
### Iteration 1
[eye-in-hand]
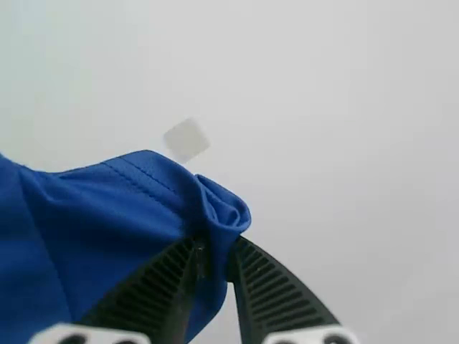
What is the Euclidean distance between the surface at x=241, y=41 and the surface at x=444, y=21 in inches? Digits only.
9.4
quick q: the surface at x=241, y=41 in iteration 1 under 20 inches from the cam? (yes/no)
Yes

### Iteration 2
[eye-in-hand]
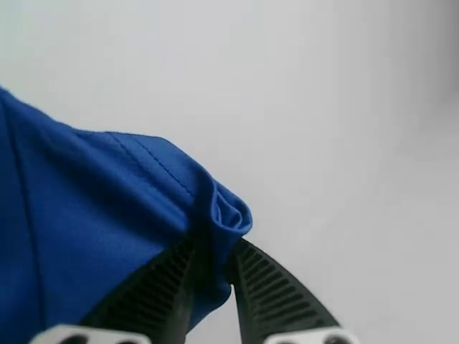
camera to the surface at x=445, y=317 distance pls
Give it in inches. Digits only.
20.3
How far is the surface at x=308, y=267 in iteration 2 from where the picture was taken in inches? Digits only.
25.5
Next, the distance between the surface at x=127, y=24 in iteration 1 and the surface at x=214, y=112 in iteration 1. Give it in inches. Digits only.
5.2

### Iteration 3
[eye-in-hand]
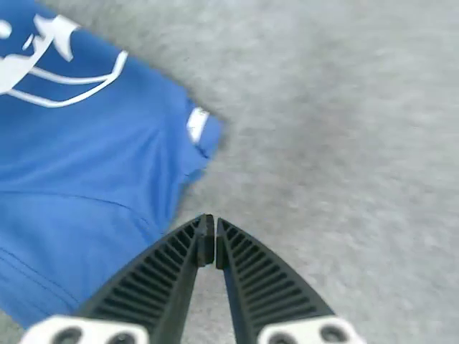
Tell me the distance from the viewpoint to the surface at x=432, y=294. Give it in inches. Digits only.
15.0
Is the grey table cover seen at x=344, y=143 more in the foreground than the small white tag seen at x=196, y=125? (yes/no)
No
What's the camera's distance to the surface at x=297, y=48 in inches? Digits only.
12.2
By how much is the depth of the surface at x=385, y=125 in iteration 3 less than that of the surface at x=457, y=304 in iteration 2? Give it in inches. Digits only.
6.8
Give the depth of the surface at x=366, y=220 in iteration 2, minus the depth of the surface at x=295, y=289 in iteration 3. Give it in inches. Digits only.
22.8
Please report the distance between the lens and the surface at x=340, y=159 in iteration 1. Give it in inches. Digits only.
14.6
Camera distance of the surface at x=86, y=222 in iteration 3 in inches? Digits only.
10.4
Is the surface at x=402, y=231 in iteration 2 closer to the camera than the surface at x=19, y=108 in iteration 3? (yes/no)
No
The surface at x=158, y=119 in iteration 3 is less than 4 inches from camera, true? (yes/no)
No
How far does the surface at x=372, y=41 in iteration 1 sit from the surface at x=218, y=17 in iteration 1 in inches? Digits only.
6.9
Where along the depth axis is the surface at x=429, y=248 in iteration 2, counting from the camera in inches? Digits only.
23.4
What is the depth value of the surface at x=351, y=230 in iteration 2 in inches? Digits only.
26.2
